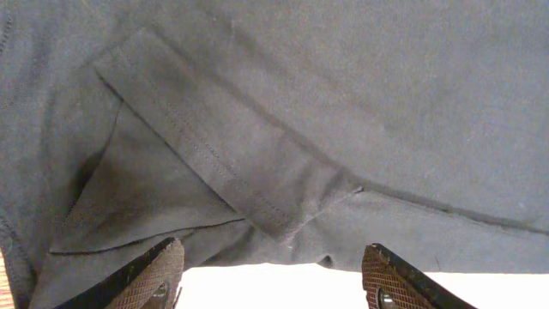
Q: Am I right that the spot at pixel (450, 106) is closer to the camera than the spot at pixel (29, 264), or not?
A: No
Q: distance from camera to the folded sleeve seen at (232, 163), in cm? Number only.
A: 20.0
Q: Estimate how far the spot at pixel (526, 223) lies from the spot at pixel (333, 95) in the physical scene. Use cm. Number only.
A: 26.8
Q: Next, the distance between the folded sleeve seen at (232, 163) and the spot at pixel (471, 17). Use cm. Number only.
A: 24.1
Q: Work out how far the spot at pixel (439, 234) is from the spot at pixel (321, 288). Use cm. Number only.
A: 12.6
